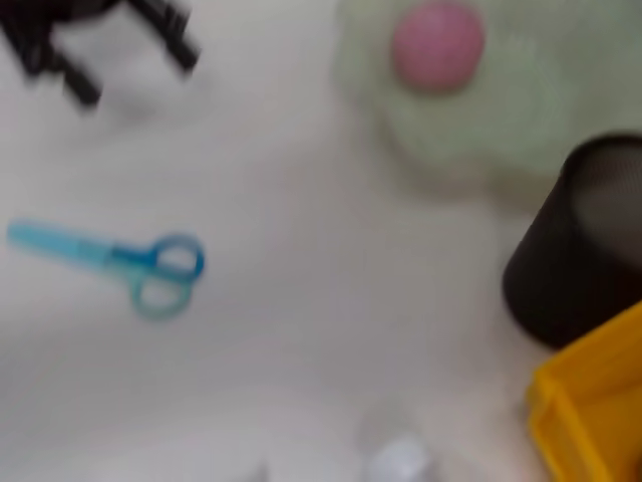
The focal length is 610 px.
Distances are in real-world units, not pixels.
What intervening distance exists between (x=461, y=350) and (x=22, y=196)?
29.6 centimetres

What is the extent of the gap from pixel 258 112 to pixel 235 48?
0.074 meters

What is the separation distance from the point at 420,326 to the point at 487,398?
0.175ft

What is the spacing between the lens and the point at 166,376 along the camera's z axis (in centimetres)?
33.8

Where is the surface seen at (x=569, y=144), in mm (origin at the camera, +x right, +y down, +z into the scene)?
(169, -69, 429)

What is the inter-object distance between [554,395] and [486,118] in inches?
9.05

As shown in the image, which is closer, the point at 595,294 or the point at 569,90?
the point at 595,294

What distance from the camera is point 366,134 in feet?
1.444

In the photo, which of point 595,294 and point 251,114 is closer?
point 595,294

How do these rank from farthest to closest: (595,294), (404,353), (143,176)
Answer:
(143,176) > (404,353) > (595,294)

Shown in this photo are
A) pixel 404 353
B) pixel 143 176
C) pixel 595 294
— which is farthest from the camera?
pixel 143 176

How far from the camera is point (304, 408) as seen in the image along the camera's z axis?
13.02 inches

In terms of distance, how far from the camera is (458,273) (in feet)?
1.245

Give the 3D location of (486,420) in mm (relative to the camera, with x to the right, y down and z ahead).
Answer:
(86, 96, 331)

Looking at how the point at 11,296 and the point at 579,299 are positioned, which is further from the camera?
the point at 11,296

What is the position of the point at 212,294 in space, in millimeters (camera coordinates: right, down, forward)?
(-70, 31, 366)

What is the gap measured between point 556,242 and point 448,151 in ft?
0.418

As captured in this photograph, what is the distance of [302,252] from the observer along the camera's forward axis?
1.260 ft

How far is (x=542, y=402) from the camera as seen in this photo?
0.292 meters

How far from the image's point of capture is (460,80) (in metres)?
0.435

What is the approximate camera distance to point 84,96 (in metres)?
0.370

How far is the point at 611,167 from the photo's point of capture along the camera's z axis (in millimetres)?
317

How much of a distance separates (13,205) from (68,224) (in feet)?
0.134
